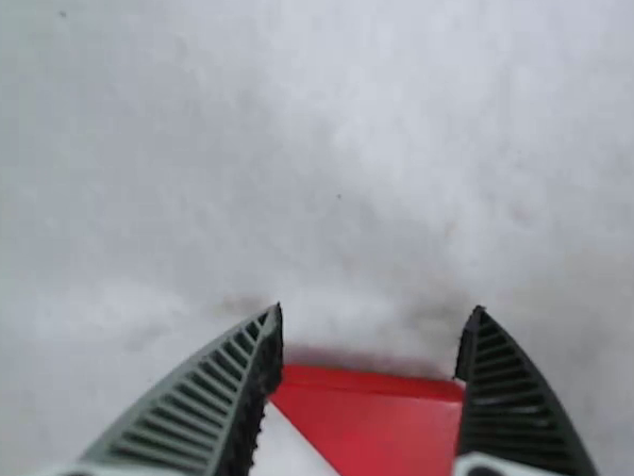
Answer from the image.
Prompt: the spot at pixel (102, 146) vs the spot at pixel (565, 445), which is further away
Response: the spot at pixel (102, 146)

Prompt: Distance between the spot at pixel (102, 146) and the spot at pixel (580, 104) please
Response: around 10.9 cm

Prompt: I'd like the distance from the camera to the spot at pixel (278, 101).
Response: around 10.9 cm

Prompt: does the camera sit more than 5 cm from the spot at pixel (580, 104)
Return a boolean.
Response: true

